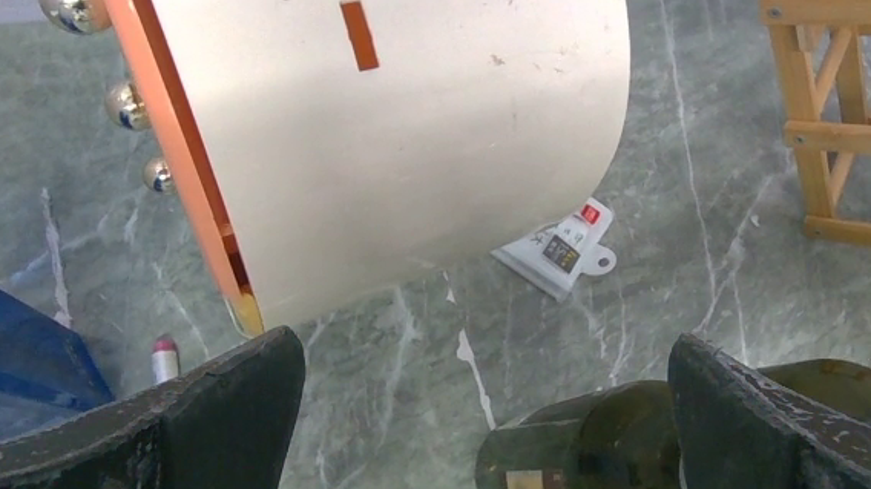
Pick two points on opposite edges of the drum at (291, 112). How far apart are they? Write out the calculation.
Real size ≈ 22.1 cm
Opposite edges: (112, 112), (623, 112)
Size in the image = 623 − 112 = 511 px
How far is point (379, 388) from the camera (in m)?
0.42
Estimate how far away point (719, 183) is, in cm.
53.4
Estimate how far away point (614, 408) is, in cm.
25.3
